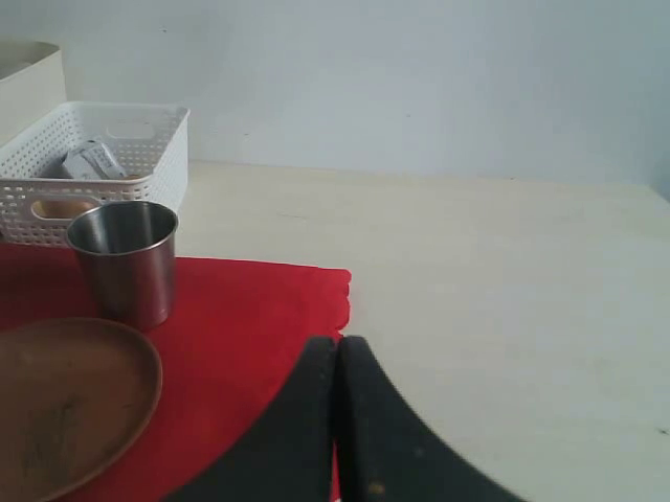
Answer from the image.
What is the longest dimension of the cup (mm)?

93 mm

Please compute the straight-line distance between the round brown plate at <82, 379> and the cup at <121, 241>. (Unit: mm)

115 mm

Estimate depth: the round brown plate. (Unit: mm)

348 mm

